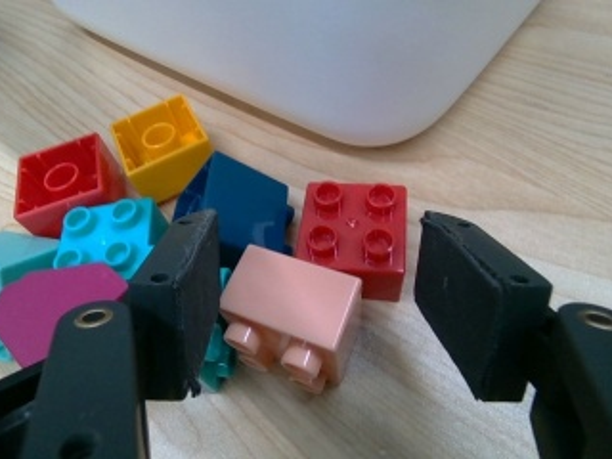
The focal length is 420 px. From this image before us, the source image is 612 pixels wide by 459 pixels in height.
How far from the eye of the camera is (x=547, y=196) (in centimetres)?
14.8

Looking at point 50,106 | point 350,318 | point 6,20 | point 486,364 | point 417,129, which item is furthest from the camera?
point 6,20

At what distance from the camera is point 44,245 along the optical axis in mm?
136

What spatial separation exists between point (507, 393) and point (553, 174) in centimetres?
10.3

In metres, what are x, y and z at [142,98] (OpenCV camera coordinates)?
(-0.081, -0.065, 0.202)

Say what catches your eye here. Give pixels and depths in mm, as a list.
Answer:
- teal brick (111, 234): 133 mm
- pink brick (293, 320): 97 mm
- red hollow brick (65, 180): 153 mm
- dark blue brick (240, 205): 128 mm
- yellow brick (163, 144): 150 mm

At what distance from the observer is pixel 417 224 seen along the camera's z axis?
14.7cm

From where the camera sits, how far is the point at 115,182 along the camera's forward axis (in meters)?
0.16

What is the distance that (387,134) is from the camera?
0.491 feet

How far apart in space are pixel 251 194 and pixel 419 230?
0.06 metres

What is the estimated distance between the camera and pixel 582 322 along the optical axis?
0.07 meters

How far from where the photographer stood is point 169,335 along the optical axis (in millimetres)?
71

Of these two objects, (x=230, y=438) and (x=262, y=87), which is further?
(x=262, y=87)

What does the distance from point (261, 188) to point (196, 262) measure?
60mm

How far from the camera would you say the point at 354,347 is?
0.12 meters

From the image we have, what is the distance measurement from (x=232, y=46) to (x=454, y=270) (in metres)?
0.11

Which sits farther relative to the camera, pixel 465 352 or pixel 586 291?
pixel 586 291

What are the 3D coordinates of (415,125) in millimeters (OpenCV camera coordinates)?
(39, -37, 149)
